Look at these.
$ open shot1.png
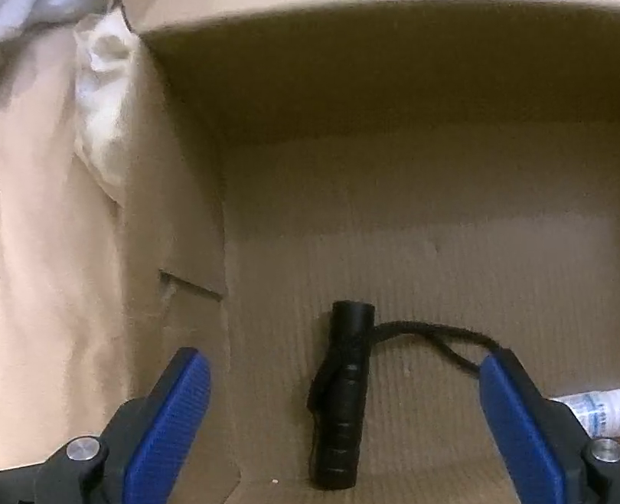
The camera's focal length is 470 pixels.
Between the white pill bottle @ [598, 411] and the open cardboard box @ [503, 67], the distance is 0.165 m.
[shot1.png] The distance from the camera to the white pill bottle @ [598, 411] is 0.183 m.
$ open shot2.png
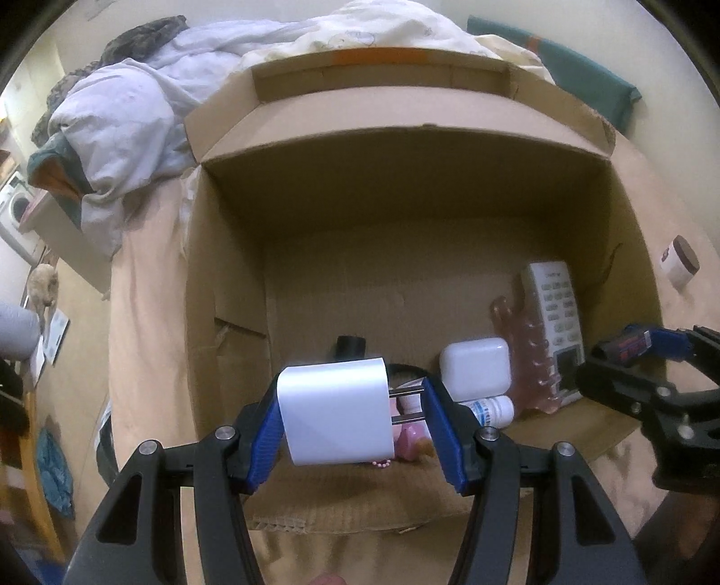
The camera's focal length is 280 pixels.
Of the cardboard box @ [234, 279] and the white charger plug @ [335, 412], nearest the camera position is the white charger plug.
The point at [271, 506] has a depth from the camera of 0.105 m.
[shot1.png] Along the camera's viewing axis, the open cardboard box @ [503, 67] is 0.181 m out.
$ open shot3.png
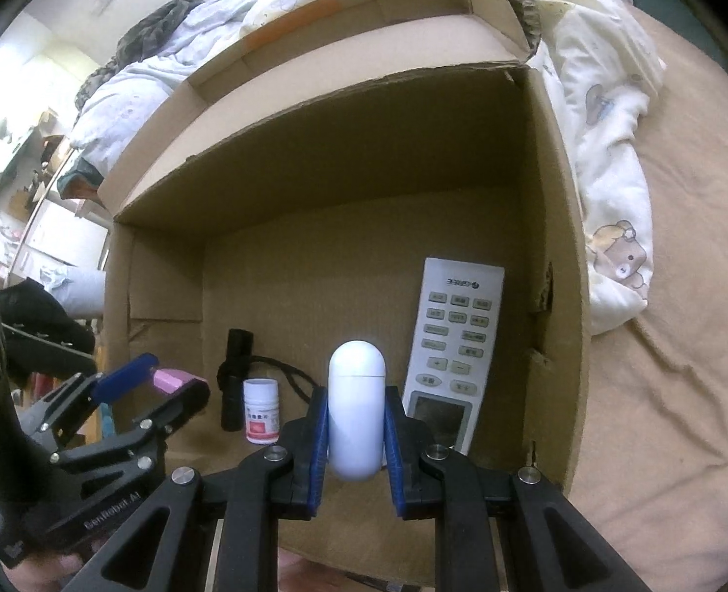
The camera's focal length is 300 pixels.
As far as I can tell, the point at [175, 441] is 0.185 m from the camera.
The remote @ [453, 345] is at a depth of 0.154 m.
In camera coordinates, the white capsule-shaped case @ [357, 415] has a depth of 0.100 m.
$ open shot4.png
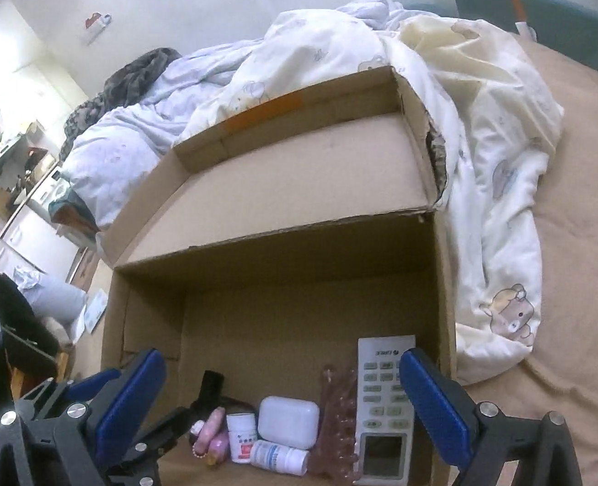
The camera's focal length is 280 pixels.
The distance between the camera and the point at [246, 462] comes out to 0.189 m.
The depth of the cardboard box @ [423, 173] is 0.148 m.
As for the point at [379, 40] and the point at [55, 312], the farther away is the point at [55, 312].
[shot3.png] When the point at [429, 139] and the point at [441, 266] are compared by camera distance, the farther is the point at [441, 266].
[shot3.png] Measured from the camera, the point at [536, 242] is 0.116 m away.
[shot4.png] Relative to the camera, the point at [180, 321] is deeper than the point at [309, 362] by 0.079 m.
